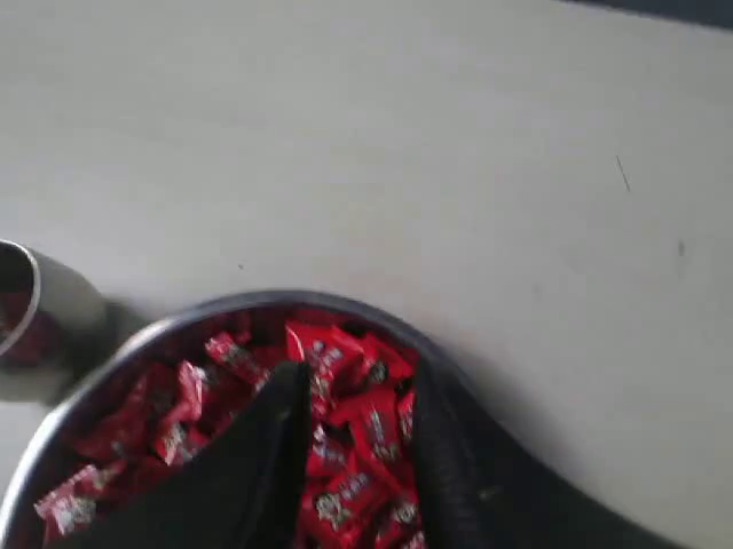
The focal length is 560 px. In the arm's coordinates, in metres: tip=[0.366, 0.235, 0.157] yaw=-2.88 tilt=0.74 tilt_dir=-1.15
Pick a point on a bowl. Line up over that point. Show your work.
Bowl: at (172, 337)
Where the gripper would land: (402, 439)
Offset right in the image ≈ -0.113 m
Offset up in the image ≈ 0.047 m
Image right, in the arm's axes = (cos(yaw), sin(yaw)) = (cos(-2.88), sin(-2.88)) = (-0.966, -0.259)
Image up, in the arm's axes = (-sin(yaw), cos(yaw)) = (0.259, -0.966)
Move = offset right · image right + offset up · image up = -0.113 · (-0.966, -0.259) + 0.047 · (0.259, -0.966) = (0.121, -0.016) m
New position = tip + move = (0.366, 0.235) + (0.121, -0.016) = (0.487, 0.219) m
Length of the move = √(0.121² + (-0.016)²) = 0.122 m
Lined up before the move (within 0.02 m)? 0.122 ≥ 0.02, so no
